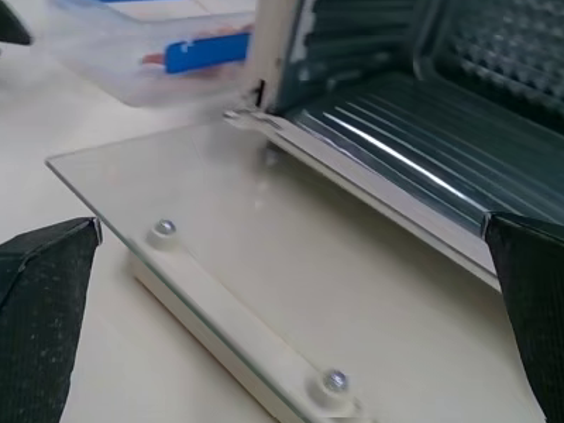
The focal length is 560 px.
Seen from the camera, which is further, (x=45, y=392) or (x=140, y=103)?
(x=140, y=103)

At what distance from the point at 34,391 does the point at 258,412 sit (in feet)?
0.51

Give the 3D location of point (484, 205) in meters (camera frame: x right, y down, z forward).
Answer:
(0.121, -0.004, 0.336)

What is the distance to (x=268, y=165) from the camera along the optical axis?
0.38 meters

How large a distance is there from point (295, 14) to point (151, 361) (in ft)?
0.73

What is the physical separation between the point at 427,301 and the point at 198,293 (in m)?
0.12

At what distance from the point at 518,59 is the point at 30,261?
1.439 feet

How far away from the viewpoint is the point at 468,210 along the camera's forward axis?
324 mm

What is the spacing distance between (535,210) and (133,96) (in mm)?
289

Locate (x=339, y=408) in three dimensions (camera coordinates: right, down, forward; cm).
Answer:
(2.1, 7.3, 21.0)

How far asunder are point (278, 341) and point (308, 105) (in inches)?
8.27

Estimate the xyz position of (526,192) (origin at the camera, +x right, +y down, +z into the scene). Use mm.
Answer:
(158, -12, 362)

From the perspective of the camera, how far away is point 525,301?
89 mm

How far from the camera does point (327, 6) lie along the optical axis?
35.6 centimetres

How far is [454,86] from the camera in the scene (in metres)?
0.47

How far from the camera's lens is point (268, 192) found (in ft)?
1.15

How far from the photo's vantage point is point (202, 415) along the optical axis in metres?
0.21

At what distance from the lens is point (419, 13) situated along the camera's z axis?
0.45 meters

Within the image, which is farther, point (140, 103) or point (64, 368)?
point (140, 103)

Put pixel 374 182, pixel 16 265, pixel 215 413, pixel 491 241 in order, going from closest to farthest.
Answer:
pixel 16 265, pixel 491 241, pixel 215 413, pixel 374 182

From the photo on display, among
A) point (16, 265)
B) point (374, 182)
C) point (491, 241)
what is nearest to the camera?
point (16, 265)

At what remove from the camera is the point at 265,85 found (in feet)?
1.19

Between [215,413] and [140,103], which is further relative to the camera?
[140,103]
